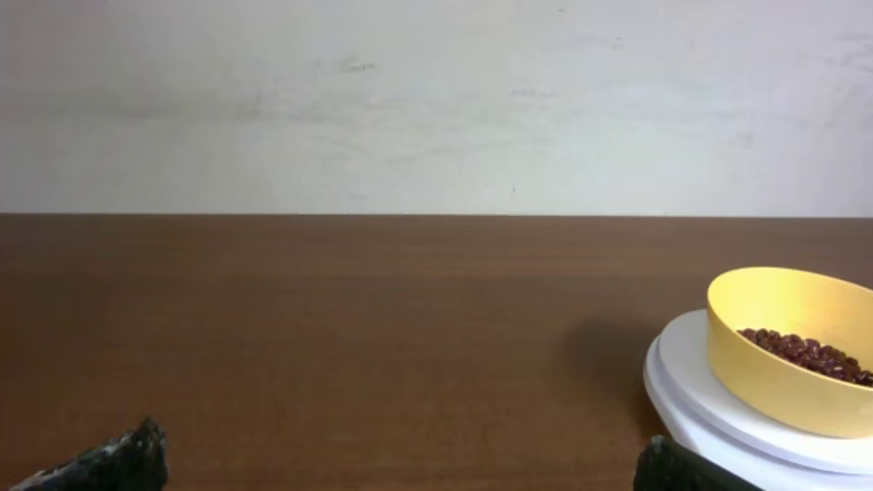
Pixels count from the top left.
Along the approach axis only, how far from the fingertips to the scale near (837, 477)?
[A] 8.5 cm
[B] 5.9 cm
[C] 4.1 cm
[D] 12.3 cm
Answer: D
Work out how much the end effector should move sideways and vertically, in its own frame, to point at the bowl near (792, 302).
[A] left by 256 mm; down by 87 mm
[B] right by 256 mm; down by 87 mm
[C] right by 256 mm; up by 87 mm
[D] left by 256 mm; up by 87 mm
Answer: B
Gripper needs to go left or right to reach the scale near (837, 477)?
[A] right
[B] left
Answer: A
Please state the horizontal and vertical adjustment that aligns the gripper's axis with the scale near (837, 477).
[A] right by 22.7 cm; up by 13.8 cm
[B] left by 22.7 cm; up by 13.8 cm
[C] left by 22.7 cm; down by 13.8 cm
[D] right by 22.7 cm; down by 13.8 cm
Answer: D
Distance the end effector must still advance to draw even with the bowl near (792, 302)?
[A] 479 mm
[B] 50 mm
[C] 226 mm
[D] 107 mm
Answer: C
